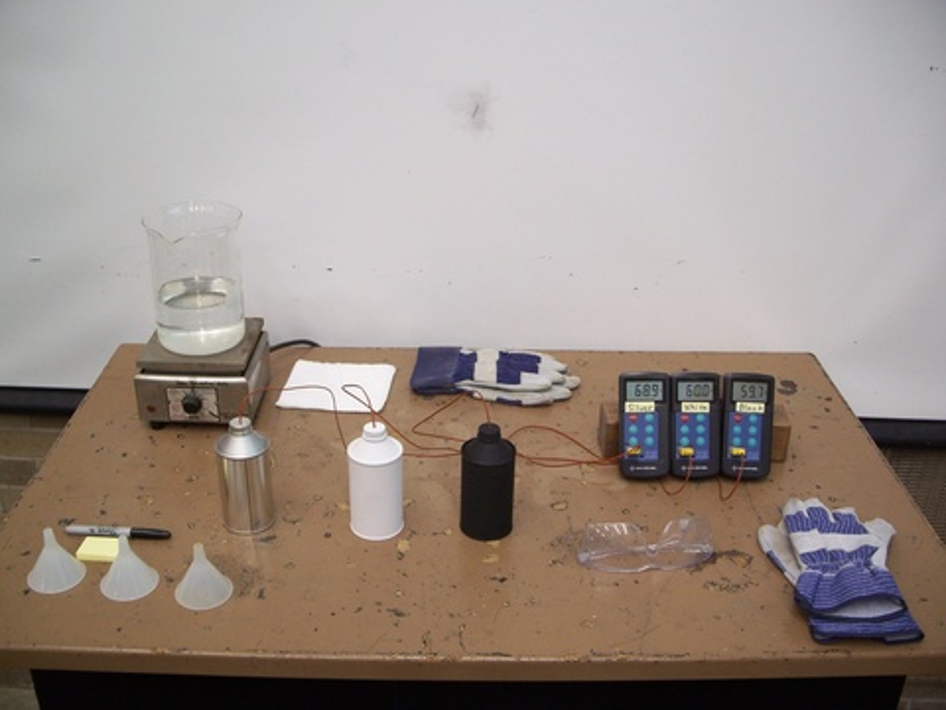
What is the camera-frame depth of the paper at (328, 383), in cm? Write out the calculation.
Opposite edges: (285, 383), (391, 389)
Real size across the line of sight ≈ 17.1 cm
Apparent size = √((391 - 285)² + (389 - 383)²) = 106 px
Focal length ≈ 1010 px
Distance = focal length · real size / apparent size = 1010 · 17.1 / 106 = 162.9 cm
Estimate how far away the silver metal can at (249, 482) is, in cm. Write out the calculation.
Opposite edges: (239, 415), (251, 535)
Real size across the line of sight ≈ 15.1 cm
Apparent size = √((251 - 239)² + (535 - 415)²) = 121 px
Distance = focal length · real size / apparent size = 1010 · 15.1 / 121 = 126.0 cm
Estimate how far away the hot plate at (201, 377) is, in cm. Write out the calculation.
Opposite edges: (133, 377), (269, 377)
Real size across the line of sight ≈ 20.4 cm
Apparent size = 269 - 133 = 136 px
Distance = focal length · real size / apparent size = 1010 · 20.4 / 136 = 151.5 cm
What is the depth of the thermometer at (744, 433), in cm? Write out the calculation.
Opposite edges: (749, 373), (746, 479)
Real size across the line of sight ≈ 15.0 cm
Apparent size = √((749 - 746)² + (479 - 373)²) = 106 px
Distance = focal length · real size / apparent size = 1010 · 15.0 / 106 = 142.9 cm
